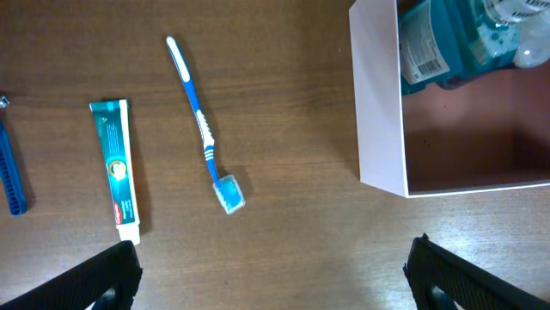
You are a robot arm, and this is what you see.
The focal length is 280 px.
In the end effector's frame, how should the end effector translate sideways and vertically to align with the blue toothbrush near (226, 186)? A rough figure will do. To line the gripper up with the blue toothbrush near (226, 186) in its own frame, it should move 50mm left and 85mm down.
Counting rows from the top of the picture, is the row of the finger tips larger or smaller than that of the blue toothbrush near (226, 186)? The row number is larger for the finger tips.
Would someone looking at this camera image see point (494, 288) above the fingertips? No.
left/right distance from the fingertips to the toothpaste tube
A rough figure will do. Laterally, the toothpaste tube lies away from the gripper tips by 165mm left.
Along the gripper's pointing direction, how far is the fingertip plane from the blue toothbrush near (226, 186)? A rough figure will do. The fingertips would come level with the blue toothbrush near (226, 186) after a forward move of 177mm.
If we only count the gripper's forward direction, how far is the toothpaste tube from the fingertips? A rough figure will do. The forward distance from the fingertips along the tool axis to the toothpaste tube is 196mm.
